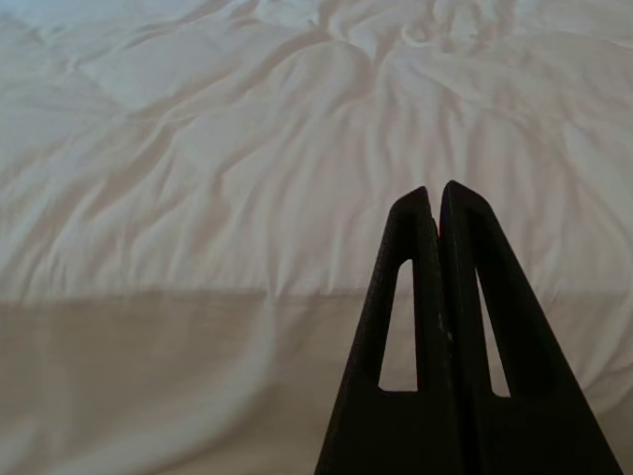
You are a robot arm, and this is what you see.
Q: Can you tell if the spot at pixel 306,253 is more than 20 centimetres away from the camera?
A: Yes
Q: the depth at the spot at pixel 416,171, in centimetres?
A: Estimated at 42.4 centimetres.
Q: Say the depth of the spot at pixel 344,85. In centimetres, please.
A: About 50.5 centimetres from the camera.
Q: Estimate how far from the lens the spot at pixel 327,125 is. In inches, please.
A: 18.2 inches, roughly.
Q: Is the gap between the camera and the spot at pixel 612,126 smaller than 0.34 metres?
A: No
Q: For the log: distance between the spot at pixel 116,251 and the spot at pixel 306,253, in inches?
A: Around 4.8 inches, point to point.
